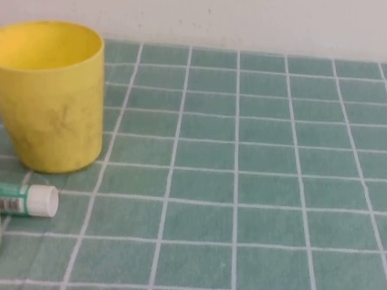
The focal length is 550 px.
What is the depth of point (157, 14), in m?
0.527
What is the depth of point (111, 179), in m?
0.367
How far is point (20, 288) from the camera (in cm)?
29.5
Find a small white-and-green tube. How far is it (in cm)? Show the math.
Pixel: (29, 200)
Endpoints: (26, 215), (28, 185)
Span in pixels = sqrt((28 - 26)^2 + (215 - 185)^2) = 30 px
Real span: about 1.8 cm
Depth = focal length * real span / span in pixels = 550 * 1.8 / 30 = 33.0 cm
